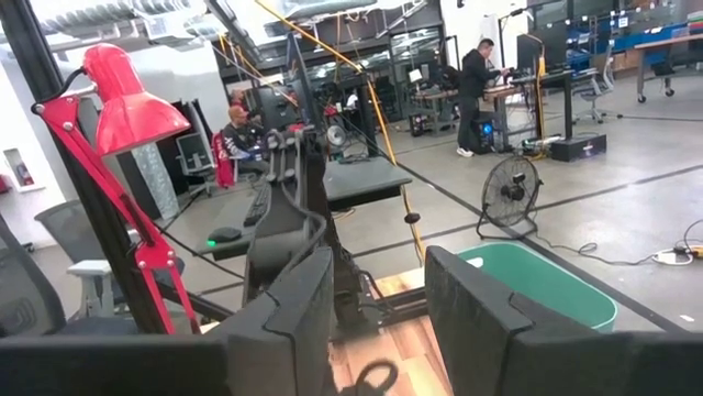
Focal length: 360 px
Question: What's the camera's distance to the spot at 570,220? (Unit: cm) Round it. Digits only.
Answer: 276

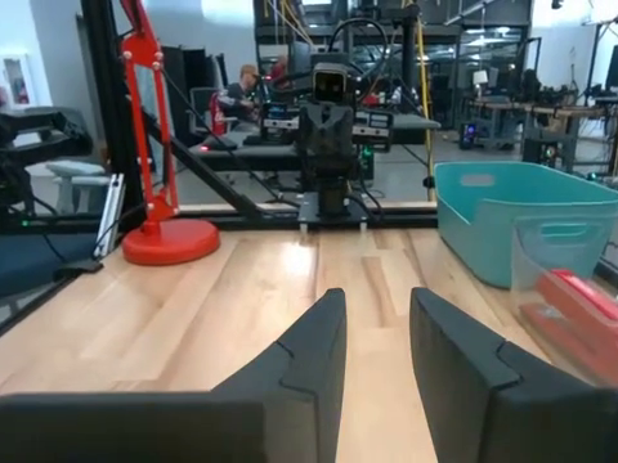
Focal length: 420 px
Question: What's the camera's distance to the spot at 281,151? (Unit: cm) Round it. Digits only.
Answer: 128

